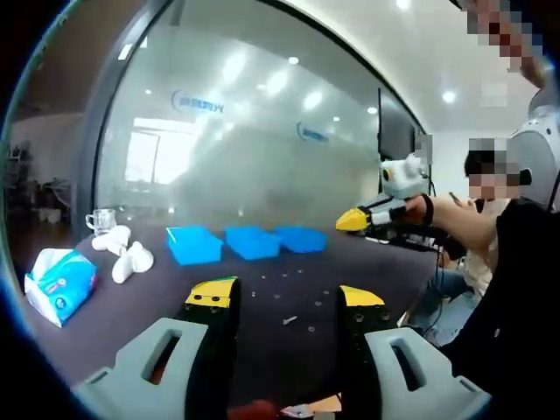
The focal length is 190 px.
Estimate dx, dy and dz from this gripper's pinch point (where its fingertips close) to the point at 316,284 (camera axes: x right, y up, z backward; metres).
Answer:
(0.068, -0.117, -0.233)

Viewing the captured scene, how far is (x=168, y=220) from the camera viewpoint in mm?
636

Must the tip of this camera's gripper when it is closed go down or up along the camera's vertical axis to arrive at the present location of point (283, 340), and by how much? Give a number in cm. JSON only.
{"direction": "down", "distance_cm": 12.2}

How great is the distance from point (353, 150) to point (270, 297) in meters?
1.19

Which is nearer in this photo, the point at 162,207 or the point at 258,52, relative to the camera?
the point at 162,207

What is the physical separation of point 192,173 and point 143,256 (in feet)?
1.50

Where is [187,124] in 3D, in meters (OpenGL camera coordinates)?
(-0.396, 0.323, -0.631)

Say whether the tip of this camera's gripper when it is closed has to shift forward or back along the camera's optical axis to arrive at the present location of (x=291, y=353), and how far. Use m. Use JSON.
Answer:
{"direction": "forward", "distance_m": 0.042}

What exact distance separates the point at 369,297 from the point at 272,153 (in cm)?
84.6

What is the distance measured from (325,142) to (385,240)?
25.86 inches

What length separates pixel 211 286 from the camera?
0.09 metres

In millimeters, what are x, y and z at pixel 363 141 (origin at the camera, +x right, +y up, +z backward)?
(609, 488, -1295)

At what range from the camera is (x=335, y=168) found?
3.715 feet

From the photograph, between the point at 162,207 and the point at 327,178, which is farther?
the point at 327,178

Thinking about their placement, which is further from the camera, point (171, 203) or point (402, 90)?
point (402, 90)

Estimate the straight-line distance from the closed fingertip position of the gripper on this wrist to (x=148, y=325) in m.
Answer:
0.21

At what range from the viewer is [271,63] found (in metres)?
0.80

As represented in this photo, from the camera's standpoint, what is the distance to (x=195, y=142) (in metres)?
0.66

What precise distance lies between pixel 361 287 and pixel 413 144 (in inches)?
48.07

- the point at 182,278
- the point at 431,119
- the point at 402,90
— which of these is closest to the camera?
the point at 182,278

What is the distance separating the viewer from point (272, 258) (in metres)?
0.50

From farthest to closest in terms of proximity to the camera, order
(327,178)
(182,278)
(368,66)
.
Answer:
1. (368,66)
2. (327,178)
3. (182,278)

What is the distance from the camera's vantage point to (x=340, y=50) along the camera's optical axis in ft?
3.60

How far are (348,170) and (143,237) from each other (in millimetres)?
1213

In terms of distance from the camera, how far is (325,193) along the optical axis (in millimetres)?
1102

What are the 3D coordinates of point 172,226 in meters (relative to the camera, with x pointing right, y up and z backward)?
(-0.452, -0.088, -0.648)

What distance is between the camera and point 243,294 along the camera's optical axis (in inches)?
11.70
